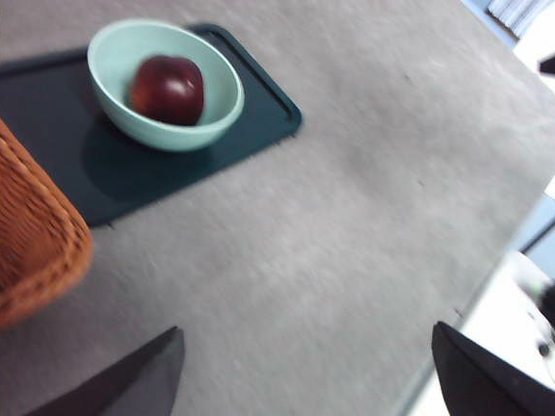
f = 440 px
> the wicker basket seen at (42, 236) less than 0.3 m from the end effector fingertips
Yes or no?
Yes
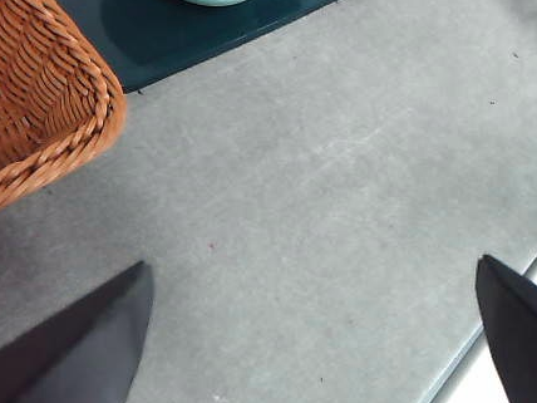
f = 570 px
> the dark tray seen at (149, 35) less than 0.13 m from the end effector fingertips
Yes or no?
No
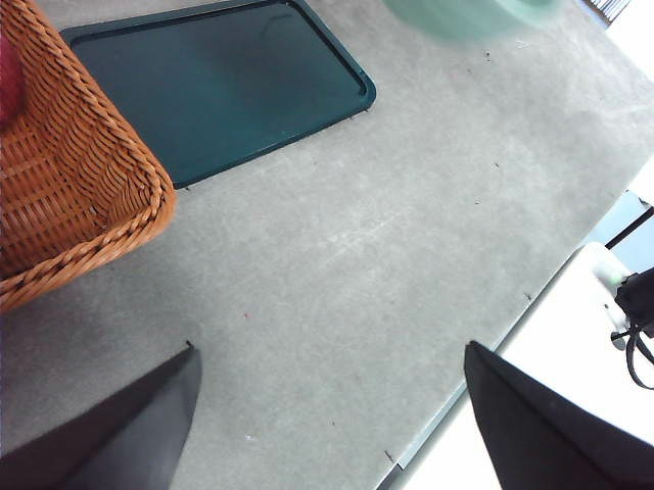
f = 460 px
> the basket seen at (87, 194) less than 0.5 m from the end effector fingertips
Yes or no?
Yes
